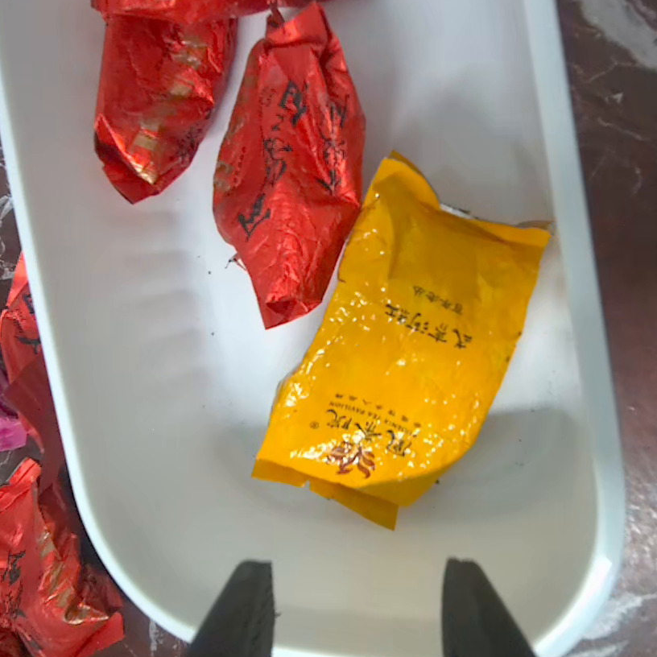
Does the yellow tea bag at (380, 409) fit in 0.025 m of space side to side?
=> No
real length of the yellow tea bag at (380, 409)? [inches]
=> About 3.9 in
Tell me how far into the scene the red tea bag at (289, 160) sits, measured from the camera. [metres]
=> About 0.164 m
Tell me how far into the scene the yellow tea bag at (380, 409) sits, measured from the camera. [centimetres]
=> About 16.9 cm
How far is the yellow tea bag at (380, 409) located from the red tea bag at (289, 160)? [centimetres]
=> About 7.6 cm
